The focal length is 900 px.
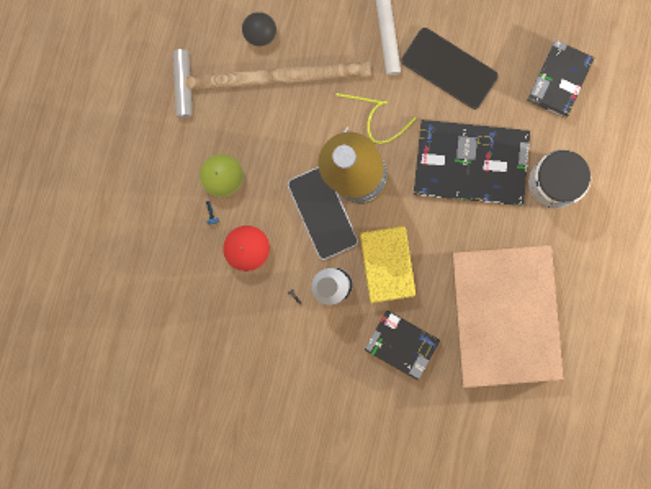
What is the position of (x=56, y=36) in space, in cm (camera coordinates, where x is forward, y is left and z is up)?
(156.3, 45.2, 35.3)

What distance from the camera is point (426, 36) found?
148.3cm

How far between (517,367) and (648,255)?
289mm

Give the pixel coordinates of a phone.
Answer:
(323,215)

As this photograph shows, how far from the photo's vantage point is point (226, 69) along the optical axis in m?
1.529

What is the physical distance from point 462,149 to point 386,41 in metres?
0.220

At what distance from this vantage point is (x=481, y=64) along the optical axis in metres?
1.471

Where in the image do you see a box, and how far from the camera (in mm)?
[403,345], 1457 mm

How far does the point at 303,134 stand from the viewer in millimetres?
1512

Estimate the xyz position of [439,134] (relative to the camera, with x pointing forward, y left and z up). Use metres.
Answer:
(1.470, -0.187, 0.181)

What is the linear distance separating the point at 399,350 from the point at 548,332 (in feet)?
0.786

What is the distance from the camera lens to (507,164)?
145.5 cm

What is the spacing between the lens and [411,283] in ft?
4.743

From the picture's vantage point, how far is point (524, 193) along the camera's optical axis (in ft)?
4.762

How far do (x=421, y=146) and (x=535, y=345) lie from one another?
37.3 centimetres

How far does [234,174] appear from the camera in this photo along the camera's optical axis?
146.8cm
